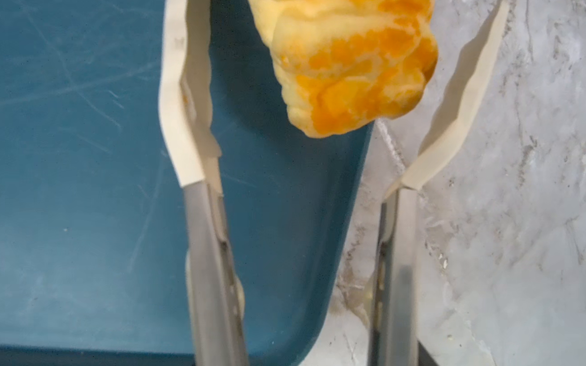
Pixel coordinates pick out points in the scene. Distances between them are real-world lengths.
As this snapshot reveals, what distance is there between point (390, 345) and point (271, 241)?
0.261ft

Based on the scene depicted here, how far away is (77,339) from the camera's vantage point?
119 millimetres

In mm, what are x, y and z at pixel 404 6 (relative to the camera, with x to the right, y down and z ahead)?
(33, -49, 87)

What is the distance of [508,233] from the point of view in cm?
19.6

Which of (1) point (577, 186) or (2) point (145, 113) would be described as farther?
(1) point (577, 186)

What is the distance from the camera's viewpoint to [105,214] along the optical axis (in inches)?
4.63

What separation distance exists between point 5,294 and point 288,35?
0.125m

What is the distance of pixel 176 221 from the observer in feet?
0.411

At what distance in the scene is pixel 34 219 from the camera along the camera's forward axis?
112 mm

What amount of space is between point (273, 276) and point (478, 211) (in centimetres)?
13.8

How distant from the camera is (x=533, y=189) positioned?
0.662 ft

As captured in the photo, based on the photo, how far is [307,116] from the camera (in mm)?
105

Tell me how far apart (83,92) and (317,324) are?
0.417 ft

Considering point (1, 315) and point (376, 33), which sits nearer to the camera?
point (376, 33)

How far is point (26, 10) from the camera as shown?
10.6 centimetres

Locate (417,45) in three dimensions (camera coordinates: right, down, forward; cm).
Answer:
(3.9, -4.1, 9.2)

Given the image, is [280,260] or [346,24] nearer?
[346,24]

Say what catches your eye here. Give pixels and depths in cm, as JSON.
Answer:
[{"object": "tray", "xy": [29, 144], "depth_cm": 10.9}]
